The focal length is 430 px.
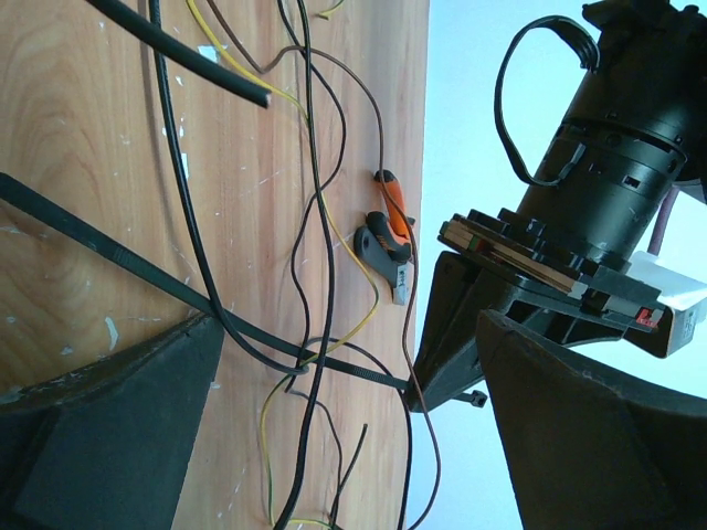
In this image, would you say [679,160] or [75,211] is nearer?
[75,211]

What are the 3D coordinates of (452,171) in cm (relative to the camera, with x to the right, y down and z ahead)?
(14.4, -12.8, 60.8)

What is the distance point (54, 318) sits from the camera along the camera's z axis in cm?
10.1

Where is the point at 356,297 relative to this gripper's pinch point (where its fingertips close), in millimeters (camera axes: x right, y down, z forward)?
(11, 8, 187)

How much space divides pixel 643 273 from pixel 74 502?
0.28 m

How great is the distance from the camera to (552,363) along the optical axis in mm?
95

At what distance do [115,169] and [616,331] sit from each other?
239 millimetres

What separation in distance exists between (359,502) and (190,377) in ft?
1.07

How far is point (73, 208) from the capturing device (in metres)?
0.10

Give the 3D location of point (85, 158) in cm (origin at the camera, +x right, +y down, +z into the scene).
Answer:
(-6.6, -2.6, 10.6)

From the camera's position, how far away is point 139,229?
0.12 metres

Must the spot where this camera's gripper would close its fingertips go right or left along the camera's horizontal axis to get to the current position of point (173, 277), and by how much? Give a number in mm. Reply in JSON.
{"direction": "left", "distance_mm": 51}

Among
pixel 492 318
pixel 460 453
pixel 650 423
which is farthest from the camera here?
pixel 460 453

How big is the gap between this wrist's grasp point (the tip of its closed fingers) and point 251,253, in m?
0.06

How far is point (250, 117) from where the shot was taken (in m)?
0.18

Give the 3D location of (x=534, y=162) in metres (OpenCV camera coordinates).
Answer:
(0.248, -0.134, 0.576)

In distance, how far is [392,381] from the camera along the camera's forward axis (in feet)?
0.73

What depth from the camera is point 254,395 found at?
19.4 cm

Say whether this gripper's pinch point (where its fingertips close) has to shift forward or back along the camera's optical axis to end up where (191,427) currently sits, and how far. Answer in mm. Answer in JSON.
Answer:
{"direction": "back", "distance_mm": 26}

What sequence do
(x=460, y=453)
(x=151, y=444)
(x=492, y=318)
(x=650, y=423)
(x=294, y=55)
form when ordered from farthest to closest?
(x=460, y=453) > (x=294, y=55) > (x=492, y=318) > (x=151, y=444) > (x=650, y=423)

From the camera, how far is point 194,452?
15.5 cm

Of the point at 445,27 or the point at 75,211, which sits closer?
the point at 75,211

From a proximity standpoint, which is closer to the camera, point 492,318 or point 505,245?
point 492,318

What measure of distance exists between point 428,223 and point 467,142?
0.408ft

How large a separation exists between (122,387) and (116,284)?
0.135 ft

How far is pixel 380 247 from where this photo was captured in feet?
1.21

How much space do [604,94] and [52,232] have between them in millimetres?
213
